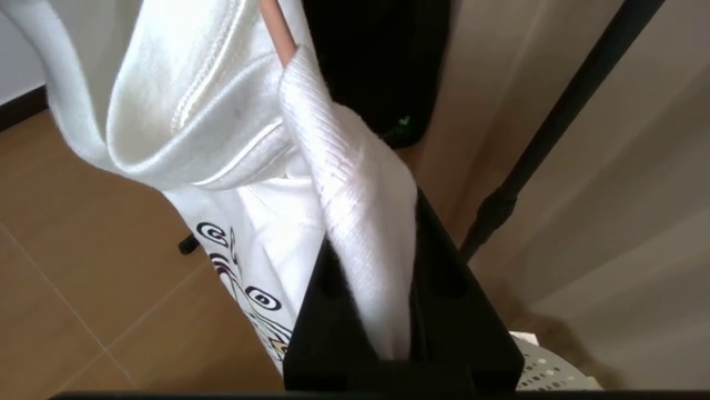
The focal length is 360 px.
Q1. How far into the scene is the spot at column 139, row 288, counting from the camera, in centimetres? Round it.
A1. Approximately 113 cm.

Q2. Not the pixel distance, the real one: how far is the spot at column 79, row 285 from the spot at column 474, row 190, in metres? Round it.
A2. Approximately 1.23 m.

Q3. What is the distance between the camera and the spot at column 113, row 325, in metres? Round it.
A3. Approximately 1.06 m.

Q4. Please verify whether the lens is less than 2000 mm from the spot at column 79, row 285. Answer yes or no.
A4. Yes.

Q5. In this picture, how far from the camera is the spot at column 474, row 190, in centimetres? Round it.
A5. Approximately 83 cm.

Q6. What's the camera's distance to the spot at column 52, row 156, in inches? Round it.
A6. Approximately 55 in.

